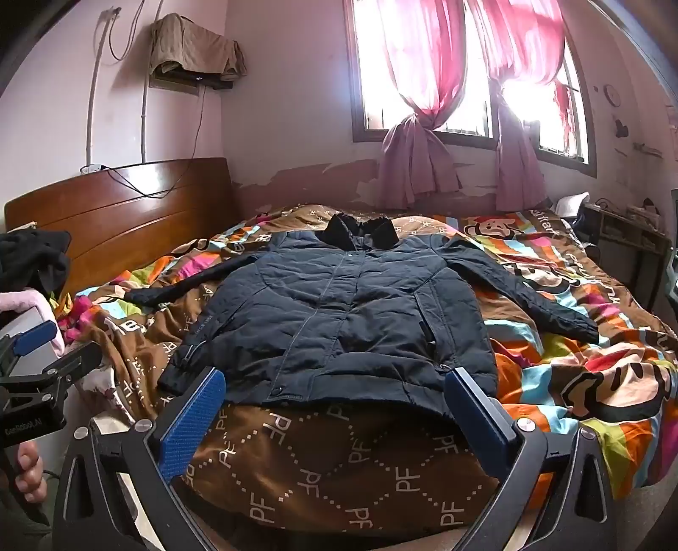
- nearer the camera, the spot at (321, 441) or the spot at (335, 180): The spot at (321, 441)
- the spot at (195, 185) z distance from camera: 122.2 centimeters
- the spot at (408, 294) camera distance: 46.2 centimeters
- camera depth of the spot at (167, 358): 38.8 centimeters
- the spot at (315, 111) distance to camera: 131.1 centimeters
